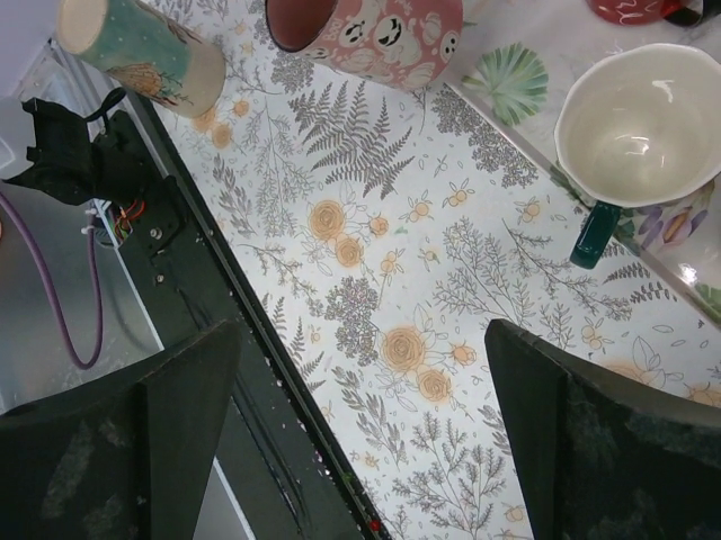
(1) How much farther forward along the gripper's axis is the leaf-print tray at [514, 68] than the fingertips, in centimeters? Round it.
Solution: 28 cm
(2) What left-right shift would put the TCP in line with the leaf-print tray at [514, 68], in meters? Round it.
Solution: 0.13 m to the right
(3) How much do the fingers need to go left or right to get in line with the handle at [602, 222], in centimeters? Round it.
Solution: 14 cm to the right
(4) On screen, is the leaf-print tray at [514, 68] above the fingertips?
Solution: yes
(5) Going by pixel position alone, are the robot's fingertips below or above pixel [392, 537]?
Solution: above
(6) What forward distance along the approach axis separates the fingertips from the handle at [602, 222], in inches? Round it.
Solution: 4 in
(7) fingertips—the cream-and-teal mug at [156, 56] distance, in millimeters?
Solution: 421 mm
